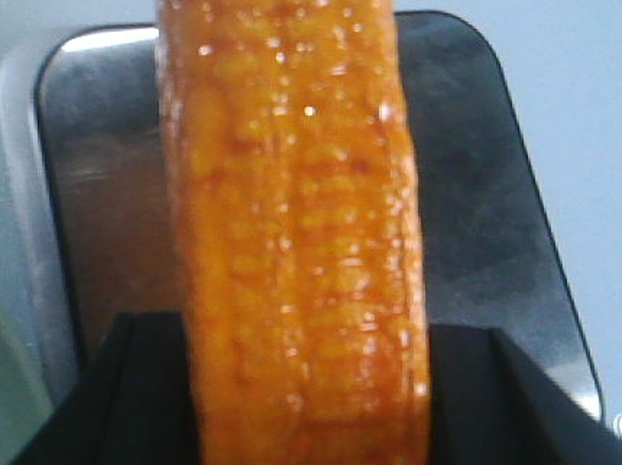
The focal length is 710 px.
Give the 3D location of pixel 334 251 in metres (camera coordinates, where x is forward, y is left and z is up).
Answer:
(0.087, -0.003, -0.002)

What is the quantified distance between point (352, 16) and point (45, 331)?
10.5 cm

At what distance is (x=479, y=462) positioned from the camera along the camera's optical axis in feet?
0.280

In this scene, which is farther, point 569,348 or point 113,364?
point 569,348

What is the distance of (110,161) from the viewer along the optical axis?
6.30 inches

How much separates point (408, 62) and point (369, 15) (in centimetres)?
11.4

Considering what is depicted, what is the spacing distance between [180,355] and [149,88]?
87 mm

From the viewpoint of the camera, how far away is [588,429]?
8.2 cm

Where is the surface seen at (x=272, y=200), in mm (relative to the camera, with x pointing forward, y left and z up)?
(86, 5, 4)

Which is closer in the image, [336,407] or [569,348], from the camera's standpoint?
[336,407]

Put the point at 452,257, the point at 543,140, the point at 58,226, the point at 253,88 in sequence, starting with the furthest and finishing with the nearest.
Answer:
the point at 543,140
the point at 452,257
the point at 58,226
the point at 253,88

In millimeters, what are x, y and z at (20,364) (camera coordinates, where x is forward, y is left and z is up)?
(150, 61, -28)

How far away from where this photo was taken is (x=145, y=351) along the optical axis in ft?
0.333

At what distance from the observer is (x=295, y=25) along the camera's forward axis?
0.088m

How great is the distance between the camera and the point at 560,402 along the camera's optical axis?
0.088 meters

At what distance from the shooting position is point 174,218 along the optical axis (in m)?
0.091

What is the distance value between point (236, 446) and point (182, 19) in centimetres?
5.3

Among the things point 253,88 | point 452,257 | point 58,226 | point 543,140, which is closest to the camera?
point 253,88

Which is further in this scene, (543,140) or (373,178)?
(543,140)

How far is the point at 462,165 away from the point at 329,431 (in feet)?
0.422

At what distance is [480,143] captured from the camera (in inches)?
8.11

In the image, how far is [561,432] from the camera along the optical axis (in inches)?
3.21
